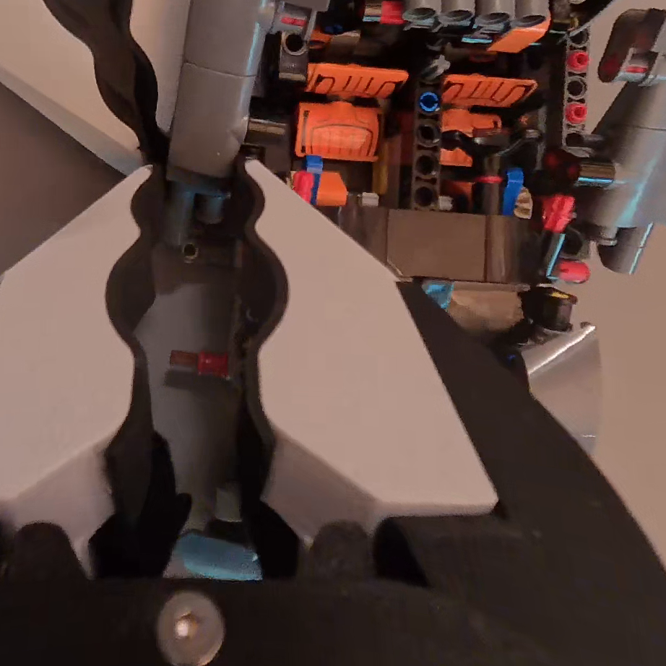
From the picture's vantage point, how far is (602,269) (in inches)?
8.04

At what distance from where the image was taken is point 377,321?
0.092 m

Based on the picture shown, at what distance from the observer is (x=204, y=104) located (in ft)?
0.366

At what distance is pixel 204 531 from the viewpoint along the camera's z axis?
0.589ft

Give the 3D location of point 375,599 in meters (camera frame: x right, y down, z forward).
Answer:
(0.002, 0.022, 0.059)

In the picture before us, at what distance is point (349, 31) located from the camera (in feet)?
0.444

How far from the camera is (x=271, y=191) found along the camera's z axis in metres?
0.115

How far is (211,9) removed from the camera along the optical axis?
10.1 centimetres

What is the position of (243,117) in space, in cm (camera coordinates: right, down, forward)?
(-1.9, -4.6, 11.6)

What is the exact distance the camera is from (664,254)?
209 mm

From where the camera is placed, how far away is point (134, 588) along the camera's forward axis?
0.178 ft
